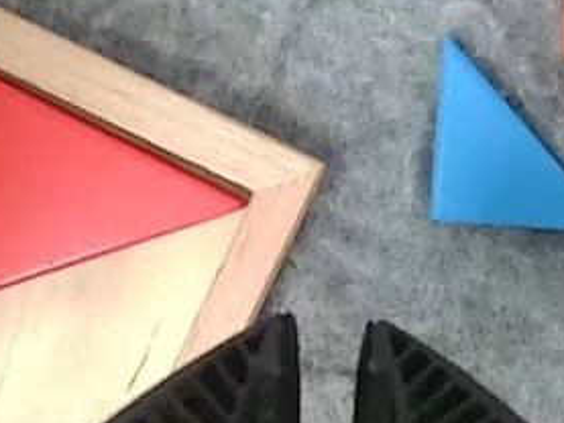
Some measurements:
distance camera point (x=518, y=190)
0.166 m
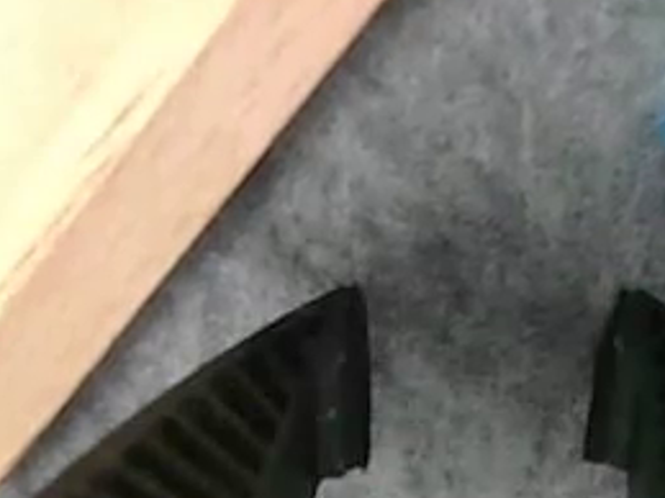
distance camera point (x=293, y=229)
0.119 m
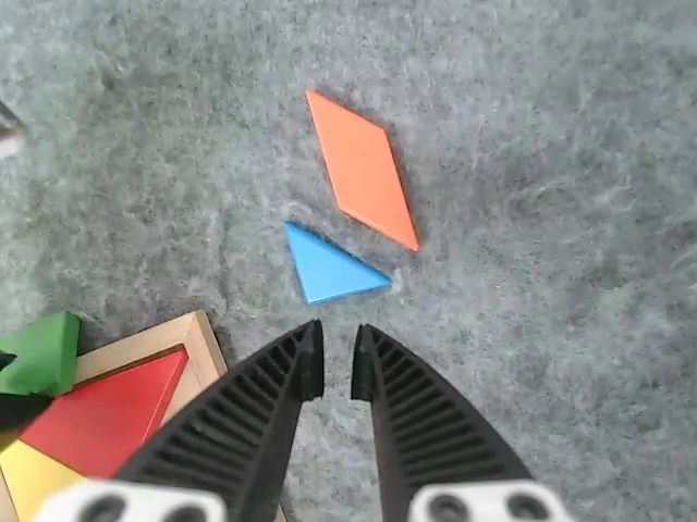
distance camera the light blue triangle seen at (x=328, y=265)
0.190 m
